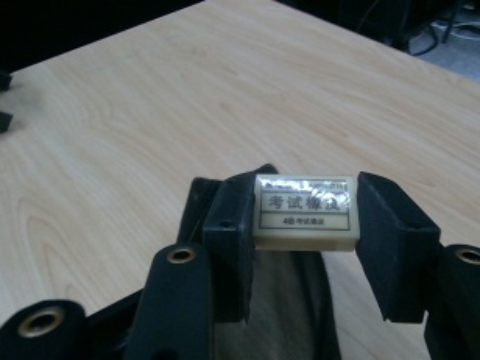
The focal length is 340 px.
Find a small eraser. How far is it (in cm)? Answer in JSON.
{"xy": [303, 212], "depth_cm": 9.4}
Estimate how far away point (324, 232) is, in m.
0.091
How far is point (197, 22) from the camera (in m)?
0.548
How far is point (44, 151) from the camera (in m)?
0.358
